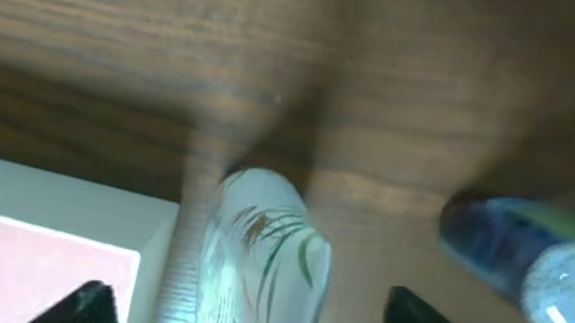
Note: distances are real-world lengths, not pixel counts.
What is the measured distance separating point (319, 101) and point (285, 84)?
0.02 metres

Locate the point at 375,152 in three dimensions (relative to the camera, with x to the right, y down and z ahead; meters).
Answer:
(0.048, -0.005, 0.274)

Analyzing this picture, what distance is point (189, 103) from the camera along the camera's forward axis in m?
0.26

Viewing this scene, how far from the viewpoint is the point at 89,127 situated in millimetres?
261

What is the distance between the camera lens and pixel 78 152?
263 millimetres

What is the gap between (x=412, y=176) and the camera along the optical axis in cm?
27.6

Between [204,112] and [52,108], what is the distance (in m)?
0.09

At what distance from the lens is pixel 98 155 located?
0.865ft

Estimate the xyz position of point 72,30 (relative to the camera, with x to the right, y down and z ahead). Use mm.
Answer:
(-120, -73, 255)

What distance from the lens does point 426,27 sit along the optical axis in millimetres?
267

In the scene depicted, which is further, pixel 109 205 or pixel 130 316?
pixel 109 205

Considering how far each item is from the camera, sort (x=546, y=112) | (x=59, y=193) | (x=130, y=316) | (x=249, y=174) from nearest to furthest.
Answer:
(x=130, y=316) < (x=59, y=193) < (x=249, y=174) < (x=546, y=112)

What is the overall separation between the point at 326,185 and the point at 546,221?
0.352 ft

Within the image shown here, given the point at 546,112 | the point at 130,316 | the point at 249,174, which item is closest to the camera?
the point at 130,316

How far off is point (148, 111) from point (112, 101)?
2.1 cm

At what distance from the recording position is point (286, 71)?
0.870ft

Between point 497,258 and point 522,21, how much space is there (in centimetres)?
13.6

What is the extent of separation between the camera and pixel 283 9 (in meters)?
0.26

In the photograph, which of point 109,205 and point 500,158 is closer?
point 109,205

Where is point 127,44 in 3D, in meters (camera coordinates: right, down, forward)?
(-0.089, -0.065, 0.258)

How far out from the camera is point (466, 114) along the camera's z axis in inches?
10.80

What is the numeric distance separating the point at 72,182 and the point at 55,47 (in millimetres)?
76
